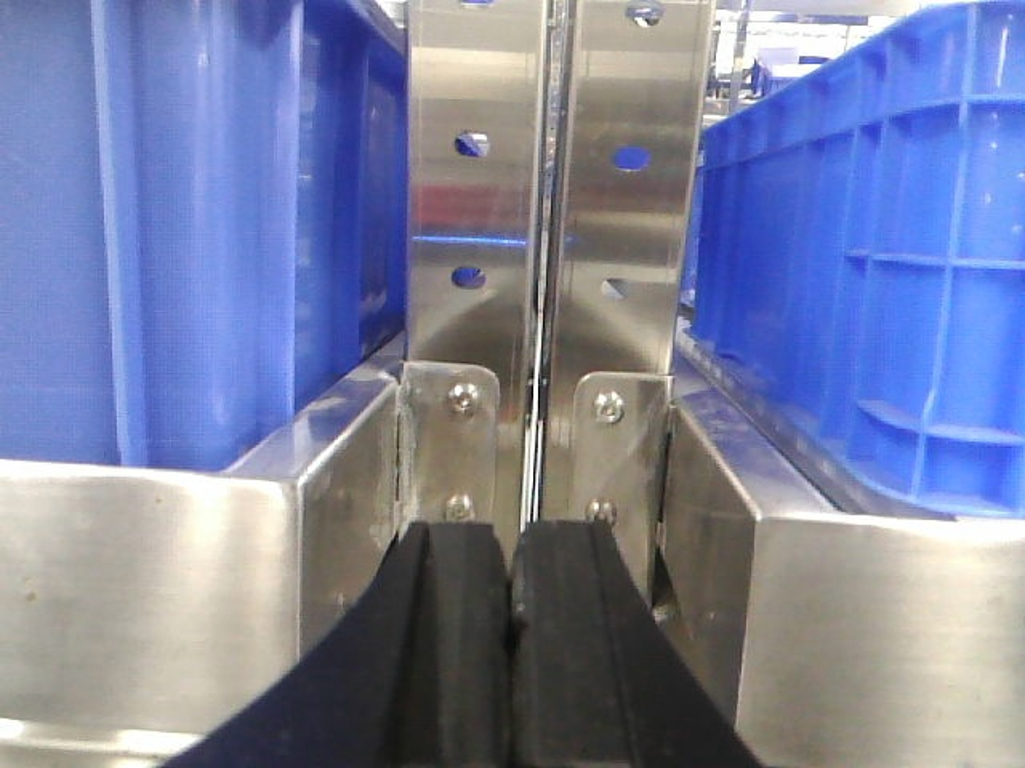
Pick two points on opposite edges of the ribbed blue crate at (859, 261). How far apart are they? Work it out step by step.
True size: about 15.7 cm
Edge pixels: (859, 47), (859, 477)
Apparent size = 477 - 47 = 430 px
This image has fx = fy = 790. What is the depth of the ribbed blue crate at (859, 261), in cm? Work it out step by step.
Depth = focal length * true size / apparent size = 790 * 15.7 / 430 = 28.8 cm
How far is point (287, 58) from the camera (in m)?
0.261
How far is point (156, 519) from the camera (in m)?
0.203
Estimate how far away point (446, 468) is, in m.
0.329
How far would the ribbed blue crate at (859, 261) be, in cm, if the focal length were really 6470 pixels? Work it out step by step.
Depth = focal length * true size / apparent size = 6470 * 15.7 / 430 = 236.2 cm
